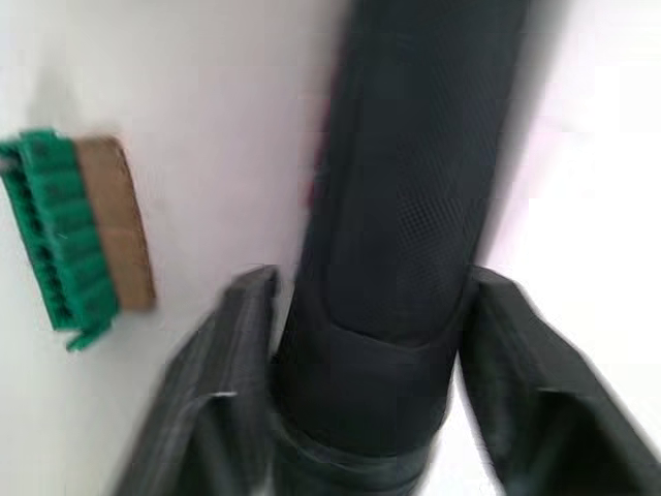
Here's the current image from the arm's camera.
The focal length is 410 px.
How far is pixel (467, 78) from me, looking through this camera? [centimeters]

6.6

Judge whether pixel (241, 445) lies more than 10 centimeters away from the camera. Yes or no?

no

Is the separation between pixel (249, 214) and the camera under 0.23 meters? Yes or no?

yes

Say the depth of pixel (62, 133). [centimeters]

10.3

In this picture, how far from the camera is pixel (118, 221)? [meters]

0.107

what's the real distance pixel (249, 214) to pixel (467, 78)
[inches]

2.4

